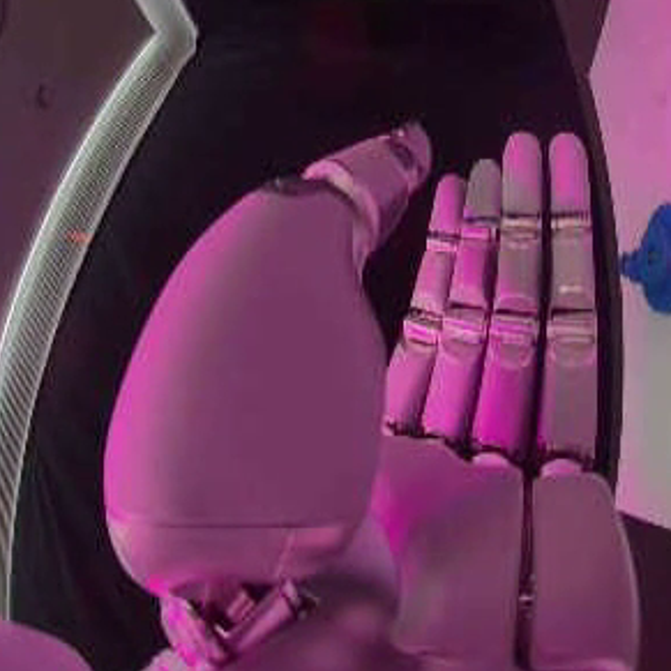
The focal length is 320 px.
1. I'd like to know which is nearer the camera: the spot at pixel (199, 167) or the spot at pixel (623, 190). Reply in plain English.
It's the spot at pixel (623, 190).
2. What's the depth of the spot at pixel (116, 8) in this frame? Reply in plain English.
Approximately 898 mm.
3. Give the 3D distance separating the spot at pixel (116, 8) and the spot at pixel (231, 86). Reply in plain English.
Around 791 mm, point to point.
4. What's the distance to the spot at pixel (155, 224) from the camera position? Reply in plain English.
Around 938 mm.
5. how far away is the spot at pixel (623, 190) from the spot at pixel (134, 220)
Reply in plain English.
Straight line: 1316 mm.
